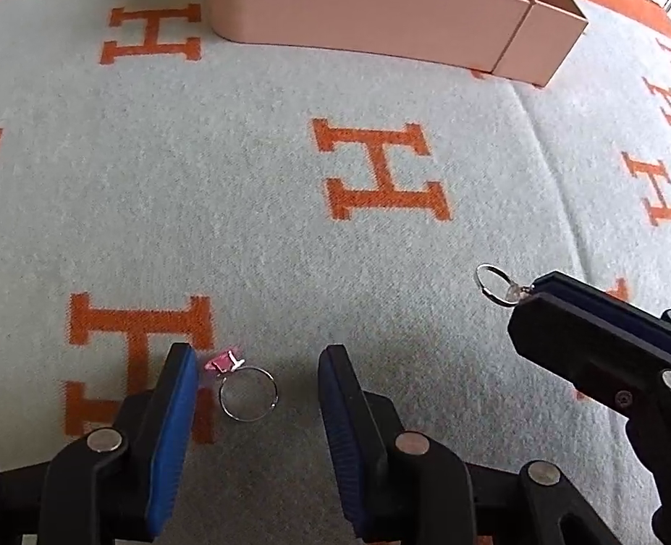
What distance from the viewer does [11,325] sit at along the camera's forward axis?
11.4cm

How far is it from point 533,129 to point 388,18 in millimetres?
85

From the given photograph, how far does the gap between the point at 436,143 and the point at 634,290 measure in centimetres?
11.4

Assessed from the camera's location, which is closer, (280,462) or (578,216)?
(280,462)

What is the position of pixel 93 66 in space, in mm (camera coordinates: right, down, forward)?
(-101, -90, 156)

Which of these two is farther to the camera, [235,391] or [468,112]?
[468,112]

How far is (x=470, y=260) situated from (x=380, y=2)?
0.109m

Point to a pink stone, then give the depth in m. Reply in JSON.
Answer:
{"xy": [224, 362], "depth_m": 0.126}

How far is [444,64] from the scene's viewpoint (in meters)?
0.195

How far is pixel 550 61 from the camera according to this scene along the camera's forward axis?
7.46 inches

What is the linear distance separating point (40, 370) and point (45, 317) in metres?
0.018

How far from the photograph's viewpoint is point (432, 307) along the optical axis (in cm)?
14.7

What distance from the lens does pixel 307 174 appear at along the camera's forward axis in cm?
15.5

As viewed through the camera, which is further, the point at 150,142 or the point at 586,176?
the point at 586,176

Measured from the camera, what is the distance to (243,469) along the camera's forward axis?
4.61 inches

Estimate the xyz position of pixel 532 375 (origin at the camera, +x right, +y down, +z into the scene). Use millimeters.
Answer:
(71, 37, 146)

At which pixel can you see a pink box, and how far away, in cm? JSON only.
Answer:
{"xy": [370, 3], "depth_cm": 16.1}

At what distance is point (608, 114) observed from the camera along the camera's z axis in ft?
0.704

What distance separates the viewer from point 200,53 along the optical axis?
0.169 m
